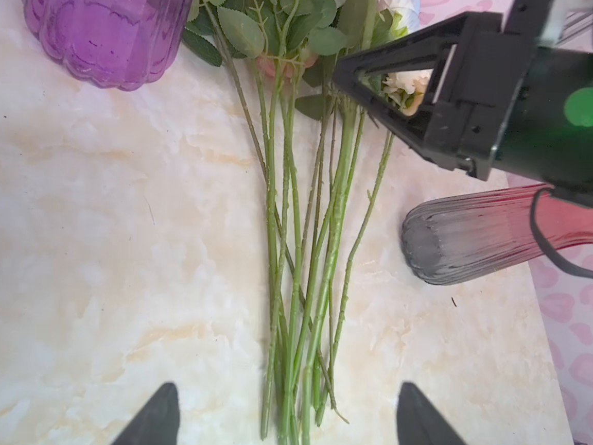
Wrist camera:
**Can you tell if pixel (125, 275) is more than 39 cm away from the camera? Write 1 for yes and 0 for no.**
0

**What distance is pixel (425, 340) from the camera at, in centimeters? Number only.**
44.0

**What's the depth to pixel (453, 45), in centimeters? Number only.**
16.8

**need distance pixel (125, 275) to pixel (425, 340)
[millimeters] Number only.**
357

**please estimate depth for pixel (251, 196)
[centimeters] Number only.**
32.7

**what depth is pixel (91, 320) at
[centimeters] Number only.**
22.6

